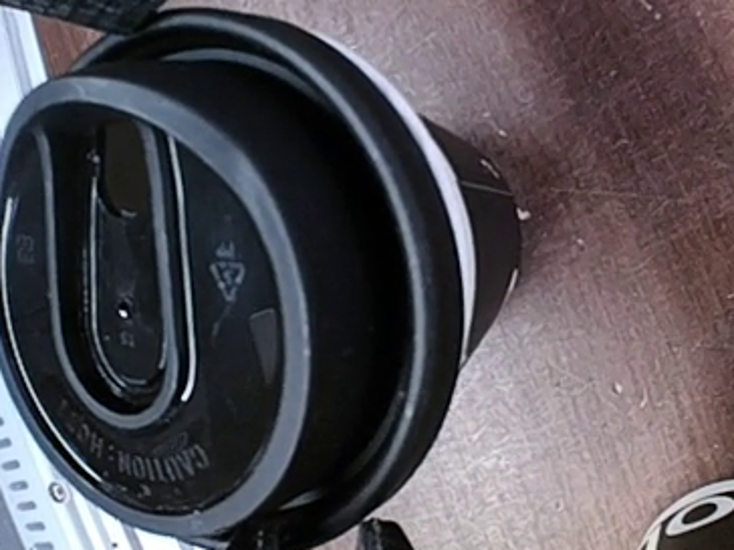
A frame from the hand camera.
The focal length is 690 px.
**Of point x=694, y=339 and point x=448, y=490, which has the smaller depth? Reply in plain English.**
Going with point x=694, y=339.

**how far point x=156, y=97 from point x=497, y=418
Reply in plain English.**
It's about 0.156 m.

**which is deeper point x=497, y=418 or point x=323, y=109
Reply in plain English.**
Point x=497, y=418, by depth.

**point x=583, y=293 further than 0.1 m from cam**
yes

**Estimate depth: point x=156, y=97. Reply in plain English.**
The depth is 0.077 m.

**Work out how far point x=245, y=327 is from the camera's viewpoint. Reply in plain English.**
Close to 0.084 m.

